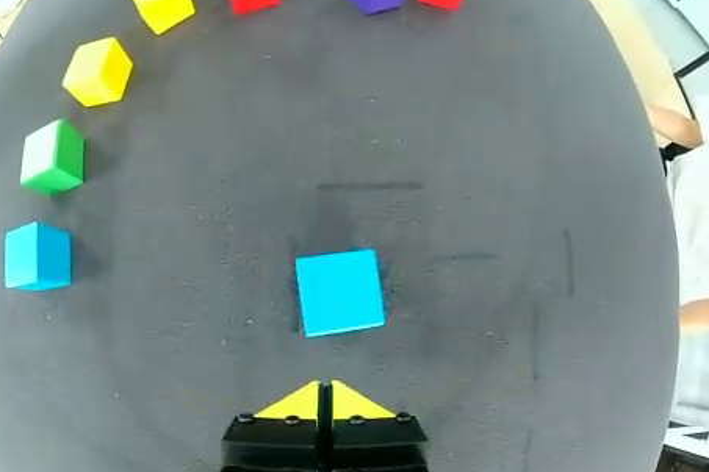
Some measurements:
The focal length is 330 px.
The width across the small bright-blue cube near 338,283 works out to thirty-one millimetres.
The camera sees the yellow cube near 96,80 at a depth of one hundred twenty-five millimetres.
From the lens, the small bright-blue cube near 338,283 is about one hundred twenty-three millimetres away.
